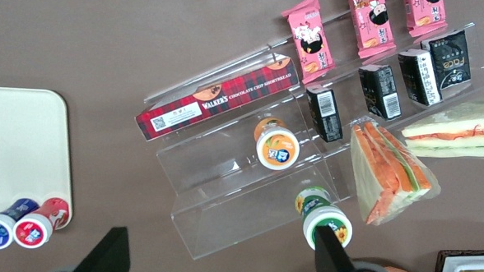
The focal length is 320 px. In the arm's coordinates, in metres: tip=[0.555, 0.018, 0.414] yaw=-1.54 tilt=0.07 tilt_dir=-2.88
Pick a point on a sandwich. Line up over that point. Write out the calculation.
Sandwich: pixel (392, 179)
Going straight down, the gripper lands at: (236, 104)
Offset right in the image ≈ 0.174 m
Offset up in the image ≈ -0.053 m
Image right, in the arm's axes = (cos(yaw), sin(yaw)) = (cos(-1.54), sin(-1.54)) = (0.031, -1.000)
Image up, in the arm's axes = (-sin(yaw), cos(yaw)) = (1.000, 0.031)
Move = offset right × image right + offset up × image up = 0.174 × (0.031, -1.000) + (-0.053) × (1.000, 0.031) = (-0.048, -0.176) m
Target = tip + move = (0.555, 0.018) + (-0.048, -0.176) = (0.507, -0.158) m
Length of the move = √((-0.048)² + (-0.176)²) = 0.182 m
Already lined up (within 0.02 m)? 0.182 ≥ 0.02, so no
